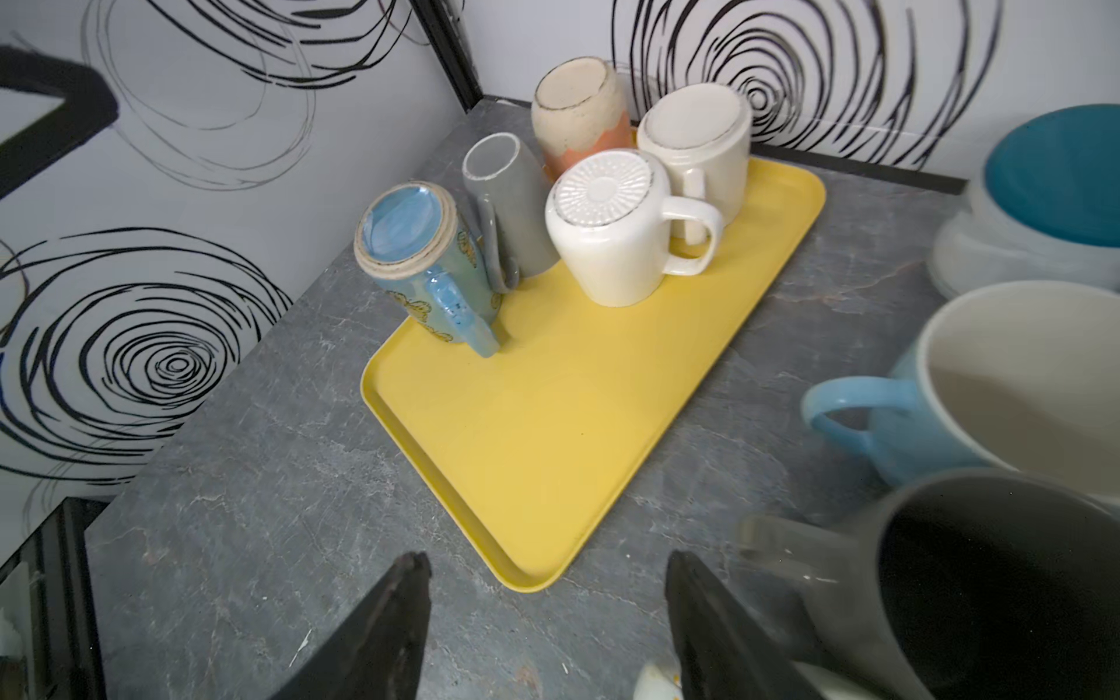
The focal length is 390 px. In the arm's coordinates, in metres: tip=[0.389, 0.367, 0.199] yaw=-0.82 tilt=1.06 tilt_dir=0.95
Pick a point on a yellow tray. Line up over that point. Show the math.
Yellow tray: at (545, 423)
Where the gripper would land: (640, 595)
Gap right in the image: about -0.060 m
Gap up in the image: about 0.111 m
Image right, in the arm's axes = (cos(yaw), sin(yaw)) = (cos(-0.82), sin(-0.82)) = (0.682, -0.731)
Image up, in the arm's axes = (-sin(yaw), cos(yaw)) = (0.731, 0.682)
Move = gap right * image right + gap up * image up = -0.060 * (0.682, -0.731) + 0.111 * (0.731, 0.682) = (0.040, 0.120) m
Target = tip + move = (0.389, 0.367) + (0.040, 0.120) = (0.429, 0.487) m
Length of the move = sqrt(0.040^2 + 0.120^2) = 0.126 m
Lined up already (within 0.02 m)? 0.126 >= 0.02, so no
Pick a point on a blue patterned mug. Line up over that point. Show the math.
Blue patterned mug: at (417, 261)
Where the gripper would land: (640, 595)
Gap right in the image: about -0.115 m
Gap up in the image: about 0.188 m
Image right, in the arm's axes = (cos(yaw), sin(yaw)) = (cos(-0.82), sin(-0.82)) = (0.682, -0.731)
Image up, in the arm's axes = (-sin(yaw), cos(yaw)) = (0.731, 0.682)
Move = gap right * image right + gap up * image up = -0.115 * (0.682, -0.731) + 0.188 * (0.731, 0.682) = (0.059, 0.212) m
Target = tip + move = (0.389, 0.367) + (0.059, 0.212) = (0.448, 0.579) m
Length of the move = sqrt(0.059^2 + 0.212^2) = 0.220 m
Lined up already (within 0.02 m)? 0.220 >= 0.02, so no
